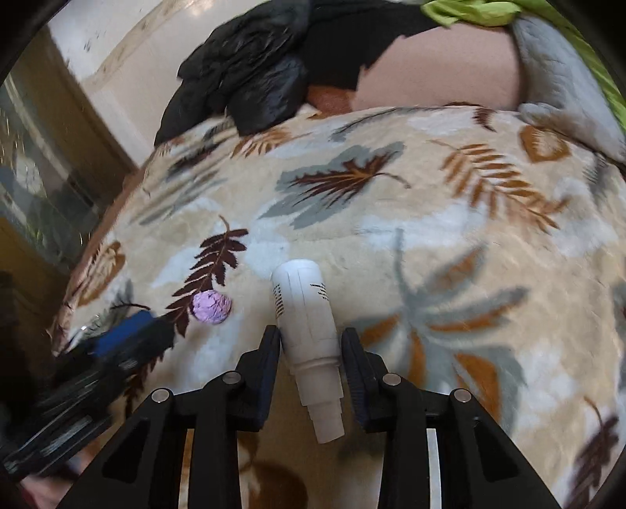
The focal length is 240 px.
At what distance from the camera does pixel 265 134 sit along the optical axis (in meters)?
0.363

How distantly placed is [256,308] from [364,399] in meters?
0.122

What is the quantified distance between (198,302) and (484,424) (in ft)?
0.644

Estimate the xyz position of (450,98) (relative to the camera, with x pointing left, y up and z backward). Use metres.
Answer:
(-0.267, 0.325, -0.304)

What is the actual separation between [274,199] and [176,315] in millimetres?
157

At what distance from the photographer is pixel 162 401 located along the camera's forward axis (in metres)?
0.061

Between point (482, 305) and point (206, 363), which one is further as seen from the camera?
point (206, 363)

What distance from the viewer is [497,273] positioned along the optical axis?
0.427 feet

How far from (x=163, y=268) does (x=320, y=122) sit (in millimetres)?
337

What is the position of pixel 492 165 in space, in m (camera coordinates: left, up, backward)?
(-0.198, 0.113, -0.184)

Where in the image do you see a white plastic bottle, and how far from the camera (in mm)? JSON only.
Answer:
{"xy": [309, 337], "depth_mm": 112}

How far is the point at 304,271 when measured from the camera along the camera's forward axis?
5.04 inches

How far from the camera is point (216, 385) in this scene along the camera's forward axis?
73 millimetres

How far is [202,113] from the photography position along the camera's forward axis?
424 millimetres

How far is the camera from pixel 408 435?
0.167 feet

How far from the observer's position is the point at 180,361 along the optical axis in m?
0.170

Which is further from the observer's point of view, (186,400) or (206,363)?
(206,363)

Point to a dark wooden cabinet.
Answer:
(35, 188)

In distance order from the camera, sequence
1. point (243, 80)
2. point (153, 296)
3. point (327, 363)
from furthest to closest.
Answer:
point (243, 80)
point (153, 296)
point (327, 363)
